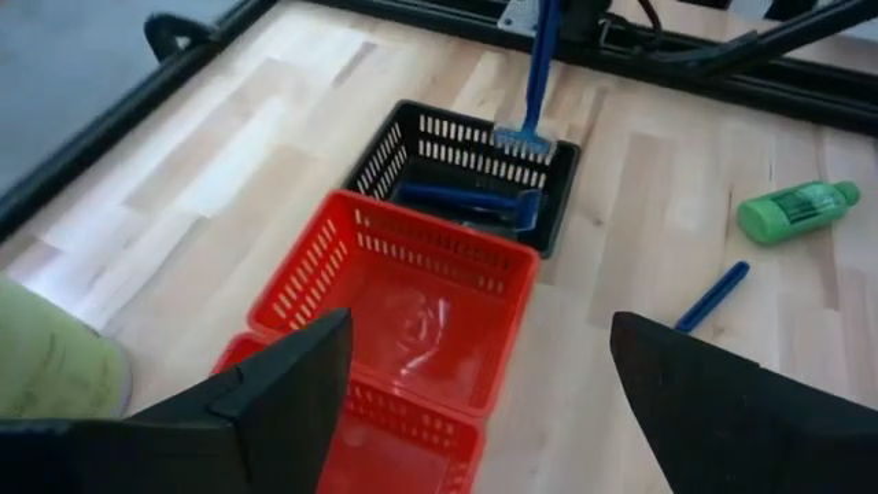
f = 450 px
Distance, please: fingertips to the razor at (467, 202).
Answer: 259 mm
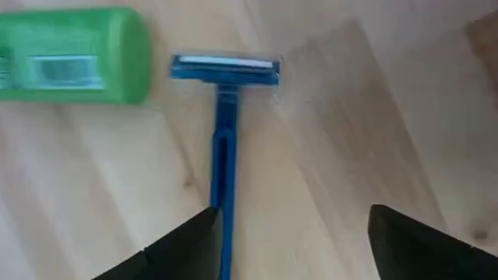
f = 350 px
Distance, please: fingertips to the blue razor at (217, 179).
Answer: 50 mm
